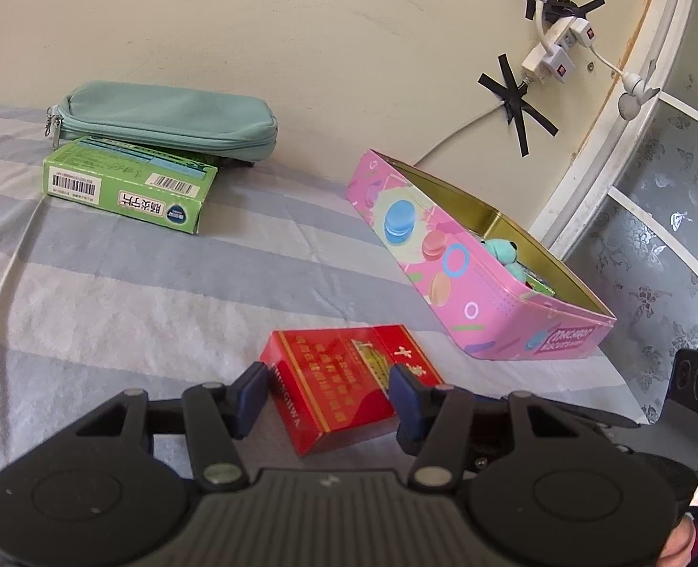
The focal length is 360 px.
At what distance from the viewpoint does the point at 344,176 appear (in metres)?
0.520

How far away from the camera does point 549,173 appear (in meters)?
0.650

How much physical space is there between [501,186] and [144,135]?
611mm

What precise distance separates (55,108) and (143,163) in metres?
0.153

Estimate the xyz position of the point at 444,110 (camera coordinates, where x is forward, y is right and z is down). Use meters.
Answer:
(0.495, 0.150, -0.268)

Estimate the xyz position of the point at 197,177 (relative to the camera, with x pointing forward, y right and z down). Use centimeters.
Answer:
(24.4, -11.3, -8.0)

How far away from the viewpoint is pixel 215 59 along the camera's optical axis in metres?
0.351

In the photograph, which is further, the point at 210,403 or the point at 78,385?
the point at 78,385

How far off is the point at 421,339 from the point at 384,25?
404mm

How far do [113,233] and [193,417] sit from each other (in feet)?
0.568

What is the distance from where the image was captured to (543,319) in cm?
27.2

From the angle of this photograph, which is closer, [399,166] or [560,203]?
[399,166]

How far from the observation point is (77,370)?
116 mm

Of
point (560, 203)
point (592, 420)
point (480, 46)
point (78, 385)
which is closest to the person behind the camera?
point (78, 385)

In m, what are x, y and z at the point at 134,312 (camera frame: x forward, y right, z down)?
(0.157, -0.108, 0.014)

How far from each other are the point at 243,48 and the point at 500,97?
41.0 centimetres

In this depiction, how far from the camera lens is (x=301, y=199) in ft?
1.247

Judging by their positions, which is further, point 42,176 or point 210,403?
point 42,176

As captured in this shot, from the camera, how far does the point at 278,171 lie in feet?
1.407

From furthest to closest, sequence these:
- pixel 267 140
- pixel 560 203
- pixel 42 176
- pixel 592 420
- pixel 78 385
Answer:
pixel 560 203 > pixel 267 140 > pixel 42 176 > pixel 592 420 > pixel 78 385

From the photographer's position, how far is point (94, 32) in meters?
0.262

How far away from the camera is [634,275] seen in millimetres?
554

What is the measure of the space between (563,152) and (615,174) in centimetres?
13.5
